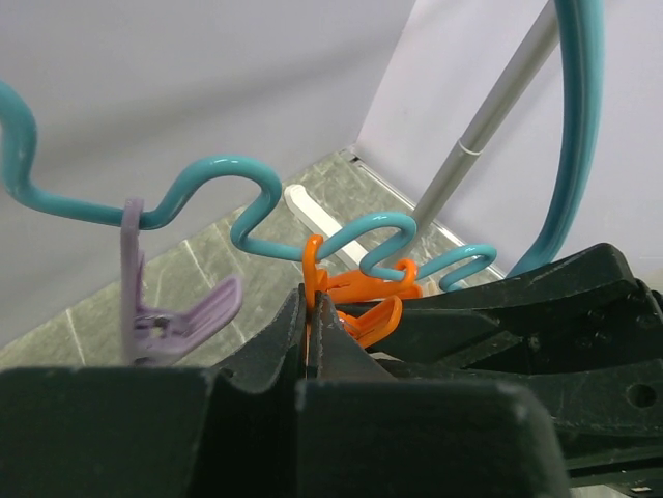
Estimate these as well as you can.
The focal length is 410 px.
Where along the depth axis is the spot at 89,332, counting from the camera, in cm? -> 41.0cm.
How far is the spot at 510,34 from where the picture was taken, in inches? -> 20.6in.
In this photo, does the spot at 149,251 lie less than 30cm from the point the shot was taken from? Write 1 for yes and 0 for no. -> 0
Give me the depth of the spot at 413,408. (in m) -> 0.032m.
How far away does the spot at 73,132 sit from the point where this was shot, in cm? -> 30.0cm.
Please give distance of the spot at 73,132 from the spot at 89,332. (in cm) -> 21.1cm.
